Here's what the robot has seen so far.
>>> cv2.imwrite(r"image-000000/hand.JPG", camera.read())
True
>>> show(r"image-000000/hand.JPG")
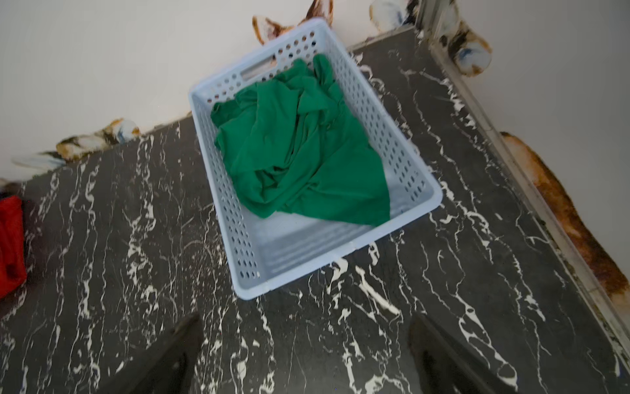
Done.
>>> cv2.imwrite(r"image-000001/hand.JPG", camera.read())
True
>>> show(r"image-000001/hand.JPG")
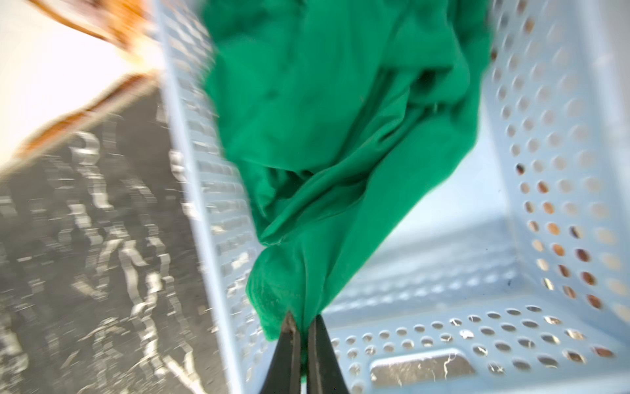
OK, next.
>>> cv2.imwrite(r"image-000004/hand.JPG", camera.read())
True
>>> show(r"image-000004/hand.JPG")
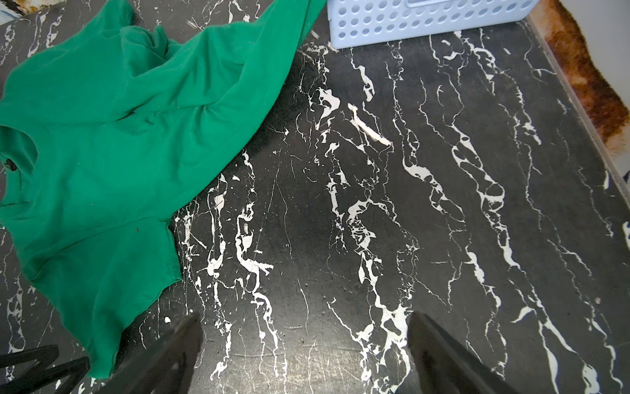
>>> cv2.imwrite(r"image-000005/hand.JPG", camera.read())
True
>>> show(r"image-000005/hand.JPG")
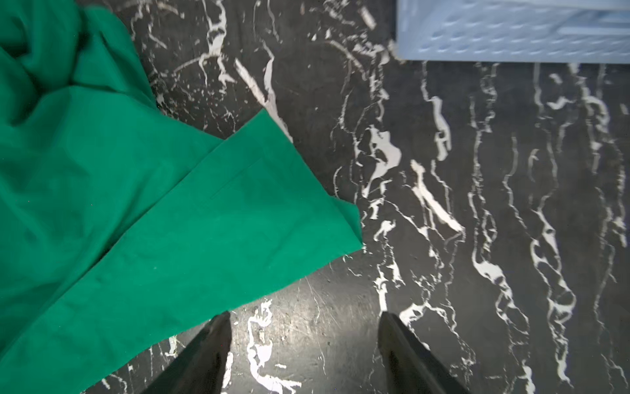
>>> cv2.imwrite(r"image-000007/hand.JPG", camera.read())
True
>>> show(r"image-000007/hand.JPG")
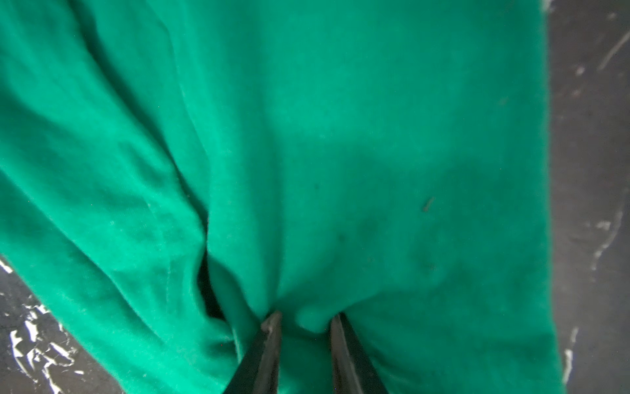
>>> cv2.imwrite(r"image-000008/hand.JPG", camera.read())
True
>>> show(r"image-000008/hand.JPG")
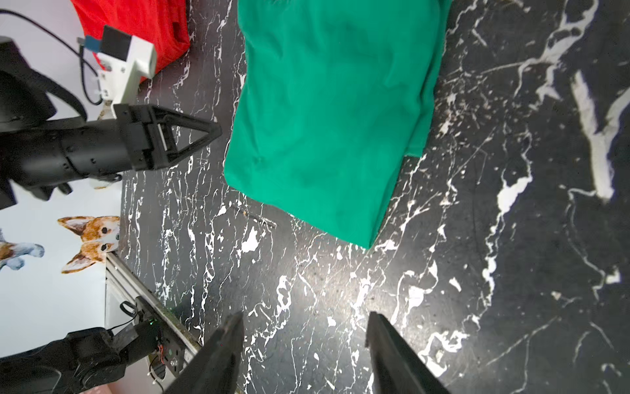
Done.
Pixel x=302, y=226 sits 11 in from the camera.
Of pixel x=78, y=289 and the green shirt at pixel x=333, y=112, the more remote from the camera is pixel x=78, y=289.
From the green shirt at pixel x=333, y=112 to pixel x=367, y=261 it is 6 in.
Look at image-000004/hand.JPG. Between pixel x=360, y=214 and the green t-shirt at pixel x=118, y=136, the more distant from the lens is the green t-shirt at pixel x=118, y=136.
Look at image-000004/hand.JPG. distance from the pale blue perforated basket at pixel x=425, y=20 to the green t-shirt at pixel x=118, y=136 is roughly 17 in
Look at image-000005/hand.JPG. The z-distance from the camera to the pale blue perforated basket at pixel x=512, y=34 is 6 in.
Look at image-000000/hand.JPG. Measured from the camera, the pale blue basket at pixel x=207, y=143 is 14 in away.
